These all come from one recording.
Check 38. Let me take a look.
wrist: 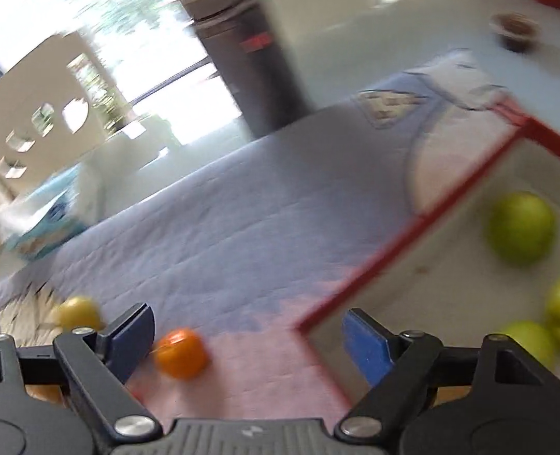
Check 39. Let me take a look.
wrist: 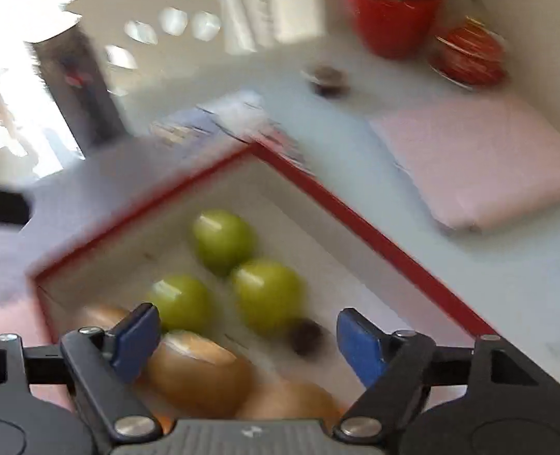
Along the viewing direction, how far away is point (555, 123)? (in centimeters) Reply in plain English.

Somewhere near 42.3 cm.

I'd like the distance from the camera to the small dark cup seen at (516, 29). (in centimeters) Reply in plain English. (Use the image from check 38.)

35.0 cm from the camera.

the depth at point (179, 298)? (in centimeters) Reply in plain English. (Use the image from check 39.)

The depth is 25.0 cm.

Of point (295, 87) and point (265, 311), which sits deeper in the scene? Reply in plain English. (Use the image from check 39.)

Point (295, 87) is the farther one.

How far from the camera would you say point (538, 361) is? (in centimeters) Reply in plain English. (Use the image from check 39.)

Around 24.9 cm.

